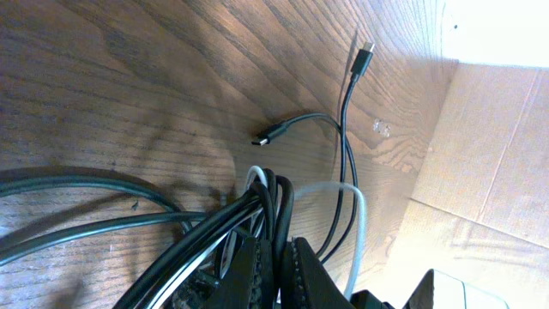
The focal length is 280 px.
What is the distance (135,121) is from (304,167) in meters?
0.151

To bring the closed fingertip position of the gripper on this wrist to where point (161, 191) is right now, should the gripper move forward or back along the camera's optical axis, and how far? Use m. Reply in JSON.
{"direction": "forward", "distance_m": 0.036}

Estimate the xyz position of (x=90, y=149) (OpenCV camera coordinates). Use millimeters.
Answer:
(-69, -2, 101)

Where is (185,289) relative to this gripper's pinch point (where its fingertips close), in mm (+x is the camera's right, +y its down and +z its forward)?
(-40, 26, 28)

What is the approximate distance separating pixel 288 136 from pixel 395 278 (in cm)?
75.7

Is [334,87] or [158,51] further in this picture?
[334,87]

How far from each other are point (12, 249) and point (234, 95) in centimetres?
10.8

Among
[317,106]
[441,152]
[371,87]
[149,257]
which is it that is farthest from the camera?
[441,152]

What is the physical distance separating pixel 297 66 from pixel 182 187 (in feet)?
0.353

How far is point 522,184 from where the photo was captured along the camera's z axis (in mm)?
650

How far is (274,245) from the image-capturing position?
88 millimetres

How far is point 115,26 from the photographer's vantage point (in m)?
0.096

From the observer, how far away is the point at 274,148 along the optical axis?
19.4cm

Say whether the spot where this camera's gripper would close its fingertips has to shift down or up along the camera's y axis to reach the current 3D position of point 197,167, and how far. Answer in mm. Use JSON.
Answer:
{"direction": "up", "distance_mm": 27}

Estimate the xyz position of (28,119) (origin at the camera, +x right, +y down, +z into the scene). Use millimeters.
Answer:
(-77, -11, 85)

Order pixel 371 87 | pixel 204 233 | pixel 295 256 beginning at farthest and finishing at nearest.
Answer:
pixel 371 87 > pixel 204 233 > pixel 295 256

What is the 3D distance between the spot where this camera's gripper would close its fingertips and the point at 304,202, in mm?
164

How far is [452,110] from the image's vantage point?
75.2 cm

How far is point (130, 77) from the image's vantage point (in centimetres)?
10.5

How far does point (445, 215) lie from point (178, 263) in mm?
805

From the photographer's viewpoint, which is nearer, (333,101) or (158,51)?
(158,51)

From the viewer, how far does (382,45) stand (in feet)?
0.960

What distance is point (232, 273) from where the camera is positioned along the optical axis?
0.069 m

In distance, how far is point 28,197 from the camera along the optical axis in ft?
0.299

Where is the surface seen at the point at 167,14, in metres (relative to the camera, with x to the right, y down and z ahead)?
(-0.043, -0.055, 0.109)

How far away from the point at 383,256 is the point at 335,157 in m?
0.570
